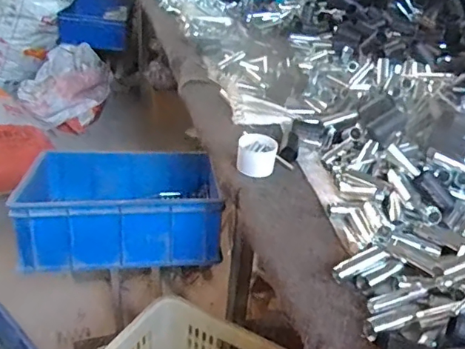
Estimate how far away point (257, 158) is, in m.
0.83
